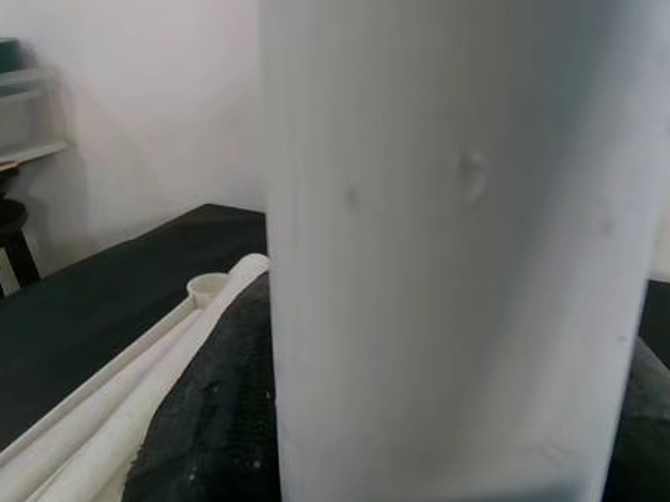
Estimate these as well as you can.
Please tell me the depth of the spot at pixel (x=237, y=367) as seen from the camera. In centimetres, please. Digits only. 7.0
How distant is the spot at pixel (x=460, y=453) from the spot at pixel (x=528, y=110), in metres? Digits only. 0.038
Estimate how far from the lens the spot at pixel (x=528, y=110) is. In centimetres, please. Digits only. 5.6
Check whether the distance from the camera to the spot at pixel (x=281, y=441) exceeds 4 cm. Yep.
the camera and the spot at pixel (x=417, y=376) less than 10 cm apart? Yep.
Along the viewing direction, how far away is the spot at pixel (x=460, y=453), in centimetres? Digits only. 6.8
